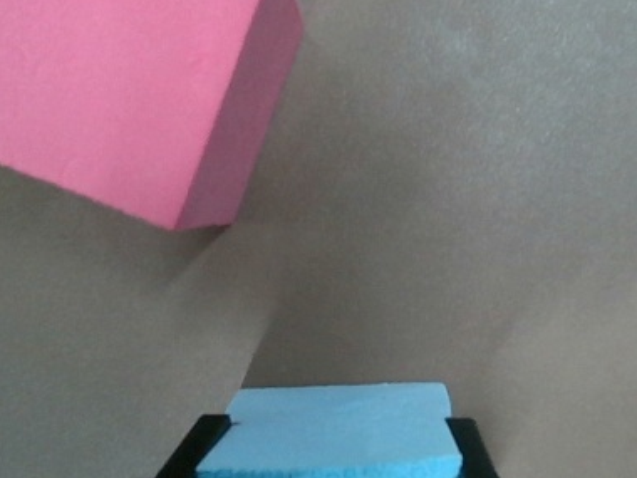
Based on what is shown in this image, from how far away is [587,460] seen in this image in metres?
0.19

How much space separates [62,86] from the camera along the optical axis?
0.13m

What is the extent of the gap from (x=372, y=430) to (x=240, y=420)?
3.4cm

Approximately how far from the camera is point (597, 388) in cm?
18.5

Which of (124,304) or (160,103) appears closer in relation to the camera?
(160,103)

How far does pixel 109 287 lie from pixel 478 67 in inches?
4.86

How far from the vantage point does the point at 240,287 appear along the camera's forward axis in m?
0.19

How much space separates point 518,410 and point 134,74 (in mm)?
138

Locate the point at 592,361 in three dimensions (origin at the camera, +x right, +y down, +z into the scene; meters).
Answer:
(0.081, 0.036, 0.185)

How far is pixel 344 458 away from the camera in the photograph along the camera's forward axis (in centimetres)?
13.5

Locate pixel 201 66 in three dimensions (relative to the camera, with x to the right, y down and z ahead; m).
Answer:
(-0.022, -0.034, 0.129)

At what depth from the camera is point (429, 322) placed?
7.38 inches

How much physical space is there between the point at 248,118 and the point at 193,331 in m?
0.07

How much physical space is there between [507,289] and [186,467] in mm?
101

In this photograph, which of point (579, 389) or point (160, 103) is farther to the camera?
point (579, 389)

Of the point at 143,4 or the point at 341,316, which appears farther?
the point at 341,316

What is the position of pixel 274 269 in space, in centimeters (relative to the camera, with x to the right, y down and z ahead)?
(-1.2, 0.9, 19.0)

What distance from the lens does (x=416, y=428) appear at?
0.496ft

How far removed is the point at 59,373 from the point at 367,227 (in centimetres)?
9.9

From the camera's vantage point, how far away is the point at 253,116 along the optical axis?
16.3 cm

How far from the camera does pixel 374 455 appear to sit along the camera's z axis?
0.14 metres
